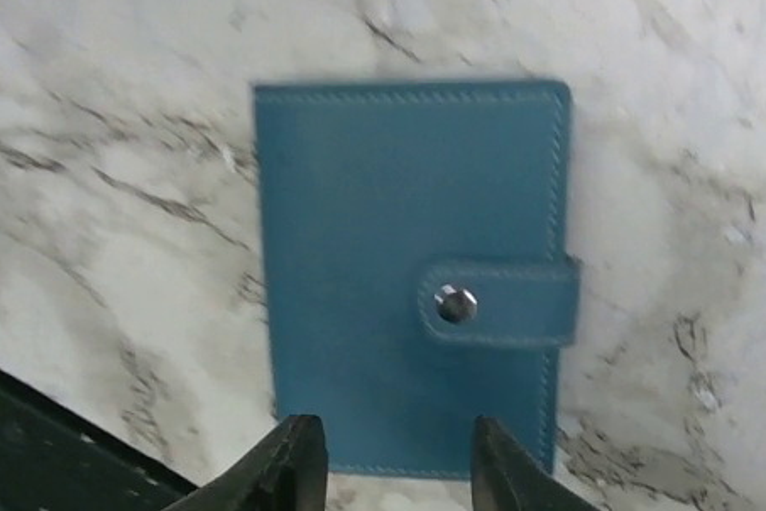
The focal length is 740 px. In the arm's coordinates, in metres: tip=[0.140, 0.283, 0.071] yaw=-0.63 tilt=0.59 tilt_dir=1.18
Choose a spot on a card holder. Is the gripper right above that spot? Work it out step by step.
Card holder: at (420, 271)
Going straight down, the gripper lands at: (434, 351)
Error right in the picture ≈ -0.003 m
Error up in the picture ≈ 0.023 m
Picture right, in the arm's axes = (cos(yaw), sin(yaw)) = (cos(-0.63), sin(-0.63)) = (0.808, -0.589)
Picture up, in the arm's axes = (-sin(yaw), cos(yaw)) = (0.589, 0.808)
Move = error right × picture right + error up × picture up = -0.003 × (0.808, -0.589) + 0.023 × (0.589, 0.808) = (0.011, 0.020) m
New position = tip + move = (0.140, 0.283) + (0.011, 0.020) = (0.151, 0.303) m
Length of the move = √(0.011² + 0.020²) = 0.023 m
Lined up (within 0.02 m)? 0.023 ≥ 0.02, so no
